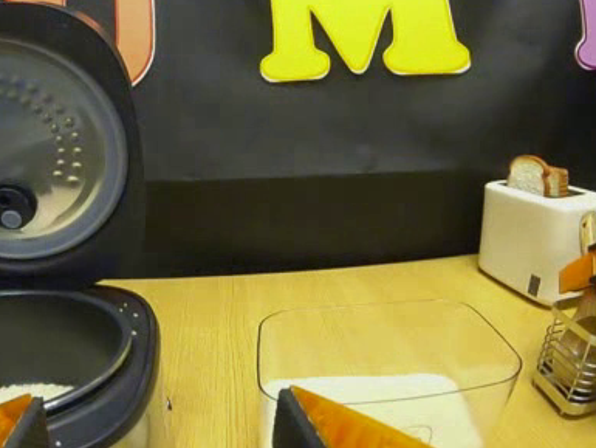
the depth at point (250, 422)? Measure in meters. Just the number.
0.40
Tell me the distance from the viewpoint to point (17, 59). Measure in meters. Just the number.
0.27
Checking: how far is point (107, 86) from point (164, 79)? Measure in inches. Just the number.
19
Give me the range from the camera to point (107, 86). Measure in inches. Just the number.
12
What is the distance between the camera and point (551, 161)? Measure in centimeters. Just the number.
75
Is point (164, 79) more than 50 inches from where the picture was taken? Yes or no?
No
